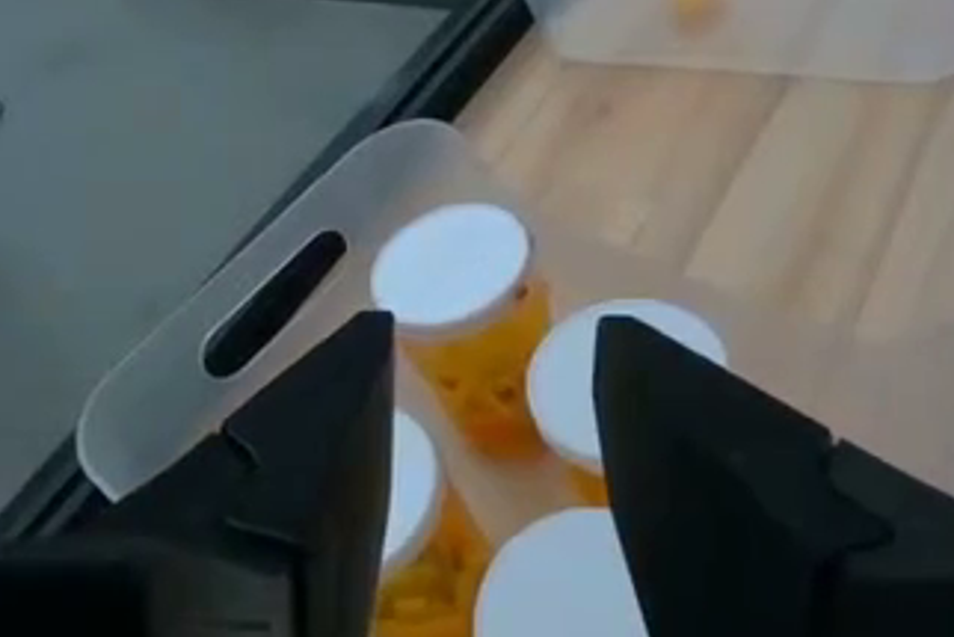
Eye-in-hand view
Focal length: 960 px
[request] How much distance separates the camera from the white cap located at column 454, row 262? Answer in a sentence.
[reply] By my estimate, the white cap located at column 454, row 262 is 10.5 inches from the camera.
[request] Are the gripper and the white cap located at column 454, row 262 aligned to within 1 inch? Yes or no?
[reply] No.
